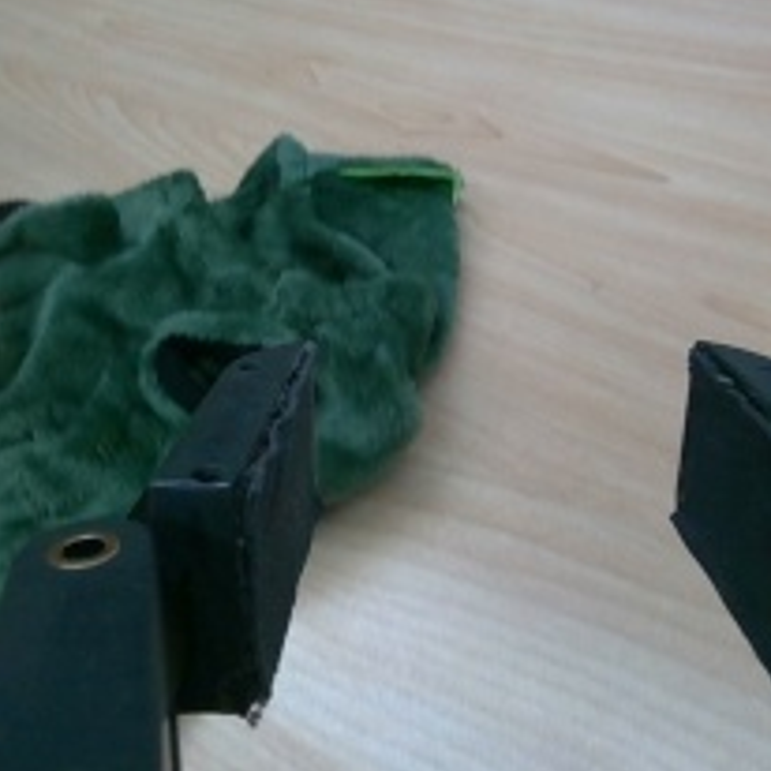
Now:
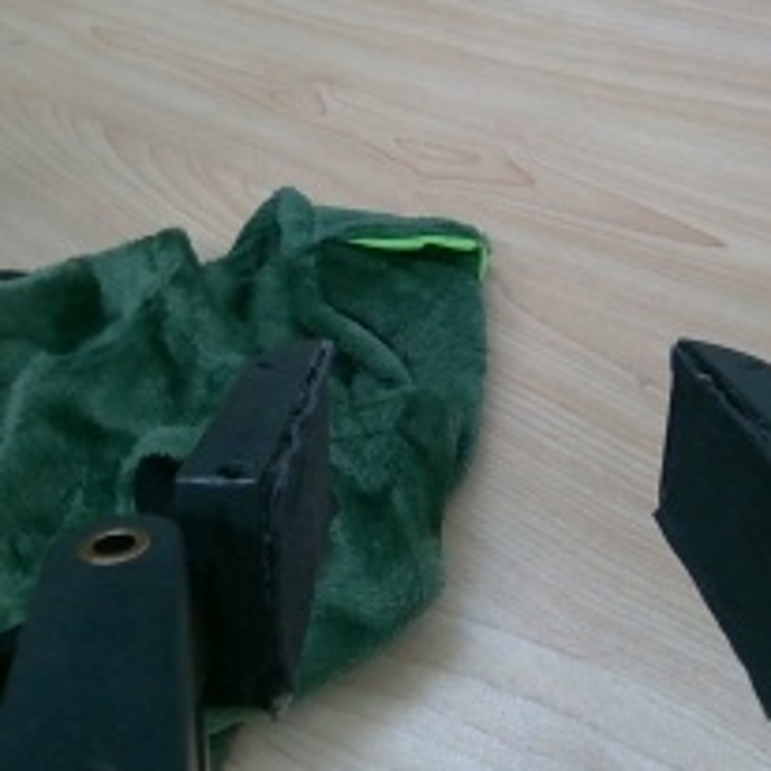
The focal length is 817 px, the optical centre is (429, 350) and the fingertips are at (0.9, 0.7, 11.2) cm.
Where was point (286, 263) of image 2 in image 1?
[284, 195]
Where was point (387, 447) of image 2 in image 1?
[372, 321]
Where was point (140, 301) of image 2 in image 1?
[155, 228]
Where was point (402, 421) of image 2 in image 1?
[385, 300]
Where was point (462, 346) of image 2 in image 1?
[438, 253]
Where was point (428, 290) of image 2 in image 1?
[408, 209]
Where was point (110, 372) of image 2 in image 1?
[130, 279]
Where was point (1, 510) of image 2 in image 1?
[39, 384]
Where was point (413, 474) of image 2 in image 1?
[394, 334]
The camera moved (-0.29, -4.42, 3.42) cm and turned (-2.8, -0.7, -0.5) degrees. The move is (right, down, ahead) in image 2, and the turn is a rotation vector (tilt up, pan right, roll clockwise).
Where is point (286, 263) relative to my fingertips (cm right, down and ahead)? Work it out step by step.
Same point in image 1: (284, 195)
Lens distortion: small
Corrected for the turn = (284, 195) rotated by (2.8, 0.7, 0.5) degrees = (294, 152)
Disparity in y = 152 - 263 = -111 px
Pixels from centre = 152 - 350 = -198 px
Depth = (focal length * move down - pixels from centre * move ahead) / disparity = (817 * (-4.42) - (-198) * 3.42) / (-111) = (-3611.14 - (-677.16)) / (-111) = -2933.98 / (-111) = 26.4 cm
Right of the camera = (x - centre x) * depth / focal length = (286 - 429) * 26.4 / 817 = -4.6 cm
Down from the camera = (y - centre y) * depth / focal length = (263 - 350) * 26.4 / 817 = -2.8 cm
Offset = (right, down, depth) - fingertips = (-4.6, -2.8, 26.4) - (0.9, 0.7, 11.2) = (-5.5, -3.5, 15.2) cm
Between the fingers? no
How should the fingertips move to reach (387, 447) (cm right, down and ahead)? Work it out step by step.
Same point in image 1: (372, 321)
Lens distortion: small
Corrected for the turn = (372, 321) rotated by (2.8, 0.7, 0.5) degrees = (382, 281)
Disparity in y = 281 - 447 = -166 px
Pixels from centre = 281 - 350 = -69 px
Depth = (focal length * move down - pixels from centre * move ahead) / disparity = (817 * (-4.42) - (-69) * 3.42) / (-166) = (-3611.14 - (-235.98)) / (-166) = -3375.16 / (-166) = 20.3 cm
Right of the camera = (x - centre x) * depth / focal length = (387 - 429) * 20.3 / 817 = -1.0 cm
Down from the camera = (y - centre y) * depth / focal length = (447 - 350) * 20.3 / 817 = 2.4 cm
Offset = (right, down, depth) - fingertips = (-1.0, 2.4, 20.3) - (0.9, 0.7, 11.2) = (-1.9, 1.7, 9.1) cm
Between the fingers? no
